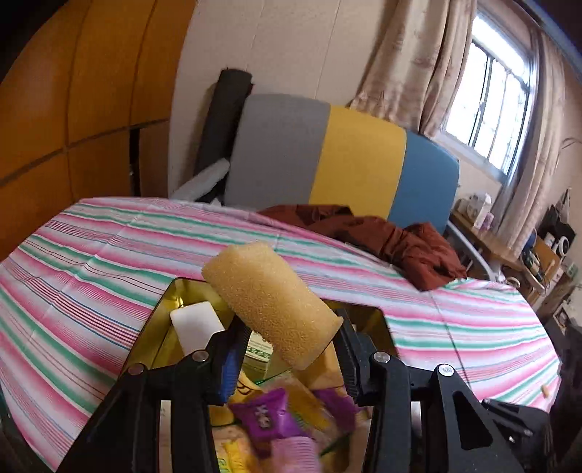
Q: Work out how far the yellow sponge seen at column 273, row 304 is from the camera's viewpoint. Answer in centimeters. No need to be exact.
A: 9
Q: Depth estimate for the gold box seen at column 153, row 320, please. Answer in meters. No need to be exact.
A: 0.21
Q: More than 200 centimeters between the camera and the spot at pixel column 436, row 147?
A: No.
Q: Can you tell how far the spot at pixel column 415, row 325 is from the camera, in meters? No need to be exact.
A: 0.33
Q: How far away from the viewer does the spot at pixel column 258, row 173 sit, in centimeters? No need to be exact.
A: 93
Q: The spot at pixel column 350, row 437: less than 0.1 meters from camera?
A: No.
